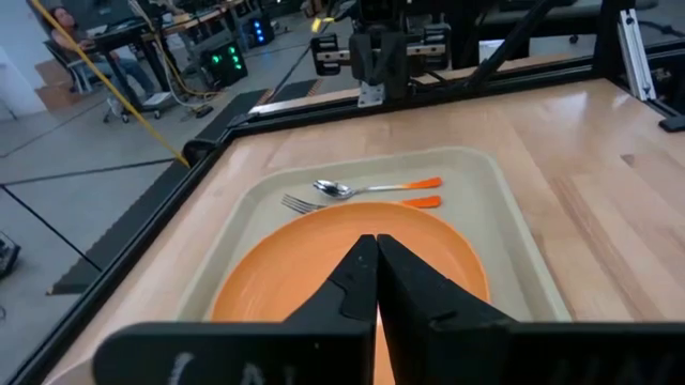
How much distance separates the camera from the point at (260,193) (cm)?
53.8 cm
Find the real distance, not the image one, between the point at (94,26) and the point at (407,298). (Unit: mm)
5625 mm
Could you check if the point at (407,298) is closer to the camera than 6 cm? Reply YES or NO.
NO
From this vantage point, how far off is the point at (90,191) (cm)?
315.2 cm
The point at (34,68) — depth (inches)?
201.7 in
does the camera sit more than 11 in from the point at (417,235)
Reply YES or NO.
YES
